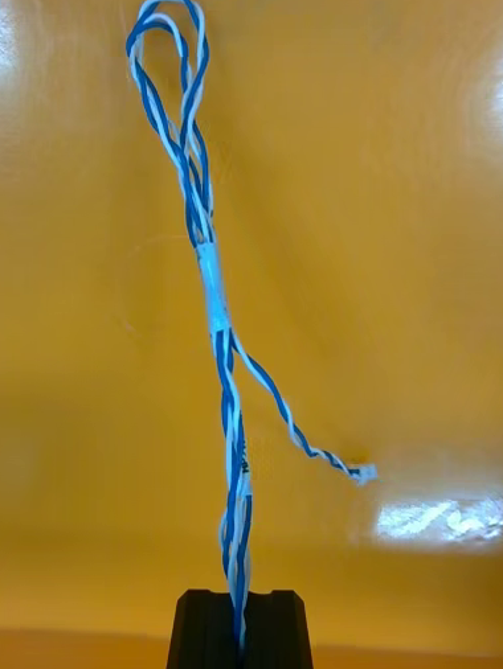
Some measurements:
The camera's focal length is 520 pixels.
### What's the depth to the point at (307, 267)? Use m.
0.142 m

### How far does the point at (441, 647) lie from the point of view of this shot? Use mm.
193 mm

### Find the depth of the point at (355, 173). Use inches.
5.3 in

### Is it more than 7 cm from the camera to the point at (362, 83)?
Yes

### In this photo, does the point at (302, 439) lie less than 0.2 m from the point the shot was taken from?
Yes

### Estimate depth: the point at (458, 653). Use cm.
19.4 cm

